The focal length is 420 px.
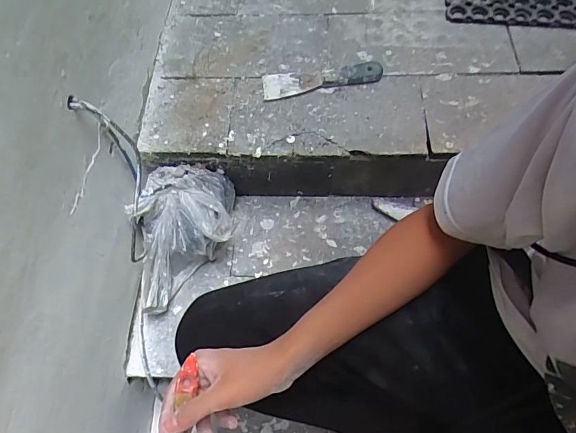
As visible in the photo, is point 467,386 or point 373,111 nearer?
point 467,386

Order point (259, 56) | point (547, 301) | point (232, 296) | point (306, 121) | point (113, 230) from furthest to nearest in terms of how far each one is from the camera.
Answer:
point (259, 56) > point (306, 121) > point (113, 230) > point (232, 296) > point (547, 301)

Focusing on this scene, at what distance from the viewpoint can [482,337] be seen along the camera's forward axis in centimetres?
44.8

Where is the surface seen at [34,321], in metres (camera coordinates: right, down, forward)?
(-0.250, 0.103, 0.408)

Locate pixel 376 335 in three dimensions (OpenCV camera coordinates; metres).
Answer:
(0.100, 0.134, 0.470)

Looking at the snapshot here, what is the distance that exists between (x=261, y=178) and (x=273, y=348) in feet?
1.116

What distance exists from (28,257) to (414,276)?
15.45 inches

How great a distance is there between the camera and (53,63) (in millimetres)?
439

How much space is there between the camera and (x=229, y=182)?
0.688m

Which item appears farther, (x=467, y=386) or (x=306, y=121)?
(x=306, y=121)

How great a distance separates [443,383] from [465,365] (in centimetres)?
3.2

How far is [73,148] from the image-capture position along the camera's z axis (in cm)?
47.9

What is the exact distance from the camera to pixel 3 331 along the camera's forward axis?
365 mm

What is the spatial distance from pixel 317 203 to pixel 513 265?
346 millimetres

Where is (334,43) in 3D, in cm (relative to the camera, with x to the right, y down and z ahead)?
(8.3, -31.1, 75.2)

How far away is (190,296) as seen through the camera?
0.662 m

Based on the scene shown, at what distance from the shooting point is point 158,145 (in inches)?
25.55

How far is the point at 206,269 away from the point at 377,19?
0.559 meters

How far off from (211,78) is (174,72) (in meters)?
0.069

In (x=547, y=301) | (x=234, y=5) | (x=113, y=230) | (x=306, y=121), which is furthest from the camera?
(x=234, y=5)

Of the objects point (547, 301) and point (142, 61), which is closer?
point (547, 301)

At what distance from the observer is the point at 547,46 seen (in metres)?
0.731

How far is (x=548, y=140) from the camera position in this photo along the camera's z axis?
0.945ft
